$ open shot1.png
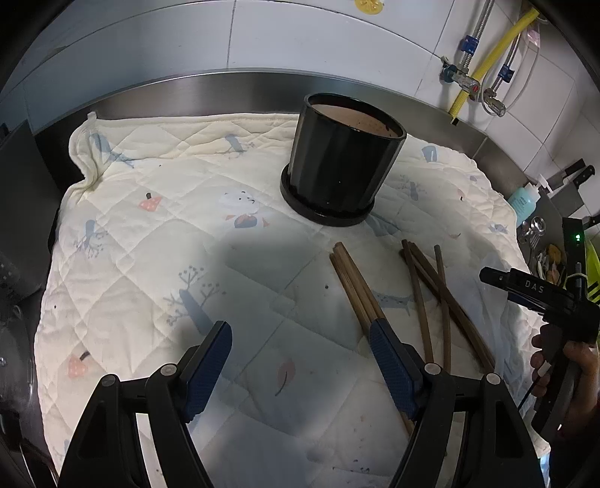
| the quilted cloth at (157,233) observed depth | 194 millimeters. |
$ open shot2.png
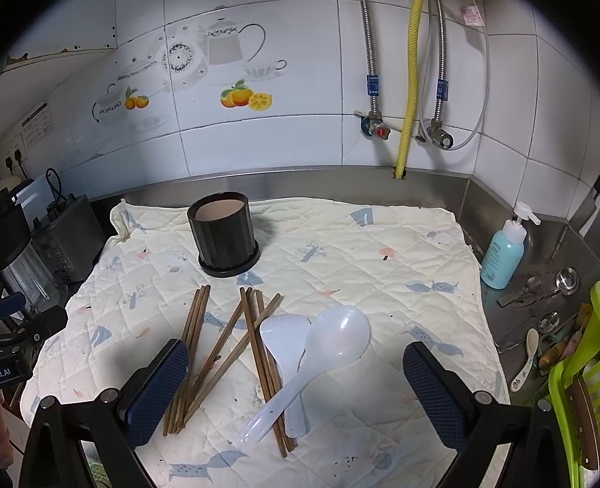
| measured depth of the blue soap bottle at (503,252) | 334 millimeters. |
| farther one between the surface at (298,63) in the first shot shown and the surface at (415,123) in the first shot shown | The surface at (415,123) in the first shot shown. |
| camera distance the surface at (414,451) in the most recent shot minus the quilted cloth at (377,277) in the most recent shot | -219 millimeters. |
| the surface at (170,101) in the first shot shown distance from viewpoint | 201 millimeters. |
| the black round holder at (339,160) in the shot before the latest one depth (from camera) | 179 millimeters. |
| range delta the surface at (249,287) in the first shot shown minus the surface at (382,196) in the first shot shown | -103 millimeters. |
